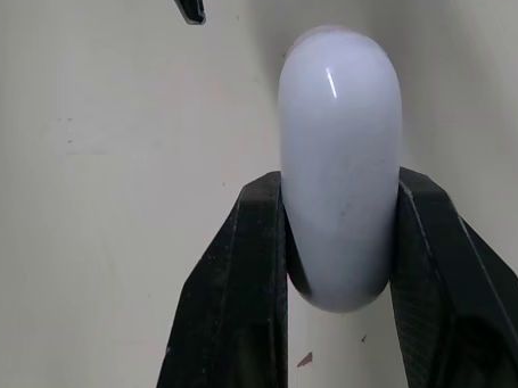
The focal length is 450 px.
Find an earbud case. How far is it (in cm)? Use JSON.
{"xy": [339, 125], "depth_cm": 6.9}
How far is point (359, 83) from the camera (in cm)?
7.0
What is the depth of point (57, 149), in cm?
18.3
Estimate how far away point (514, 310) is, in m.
0.061
